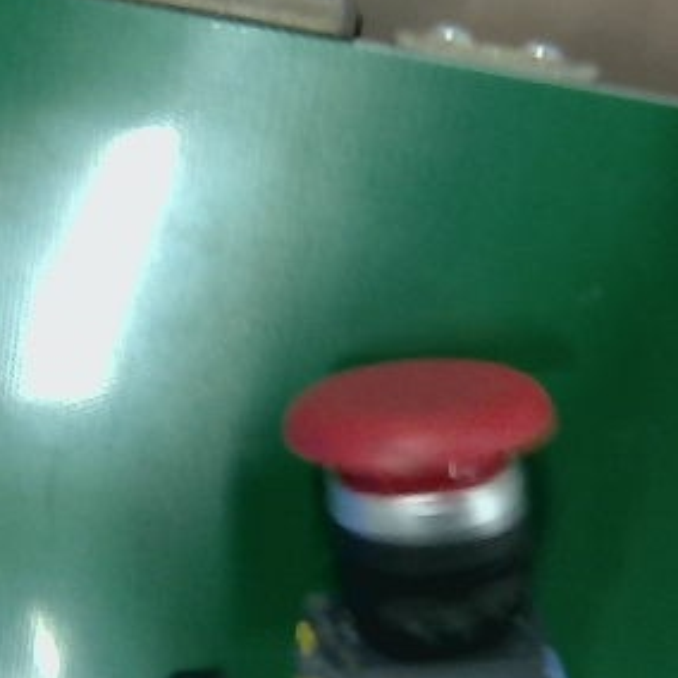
Operator: What width must the gripper clear to close on the red button at x=416, y=428? Round it. Spell it out.
Robot: two centimetres
Operator: length the red button at x=416, y=428 please
Round it. Spell it out.
Robot: four centimetres
